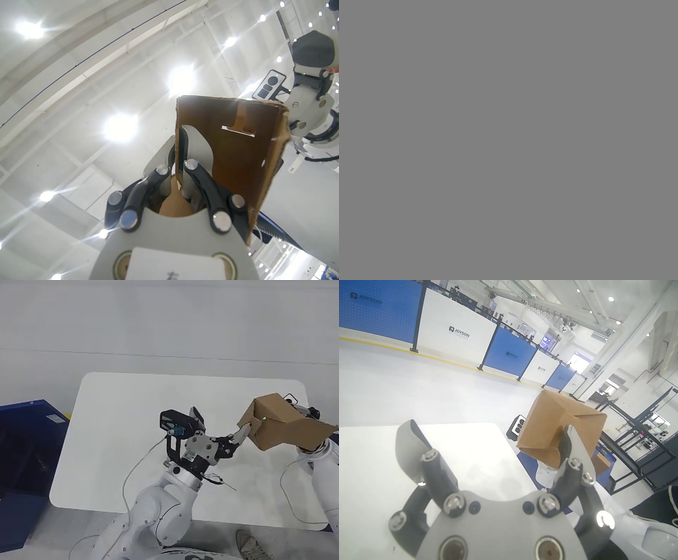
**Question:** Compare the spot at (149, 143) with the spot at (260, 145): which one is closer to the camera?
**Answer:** The spot at (260, 145).

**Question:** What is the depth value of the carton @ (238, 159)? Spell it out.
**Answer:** Fifteen centimetres.

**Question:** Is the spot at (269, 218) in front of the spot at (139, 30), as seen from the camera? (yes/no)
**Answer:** Yes.

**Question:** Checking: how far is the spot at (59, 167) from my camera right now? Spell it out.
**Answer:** Four hundred forty-four centimetres.

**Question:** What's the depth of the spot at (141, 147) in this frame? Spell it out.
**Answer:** Four hundred ninety-six centimetres.

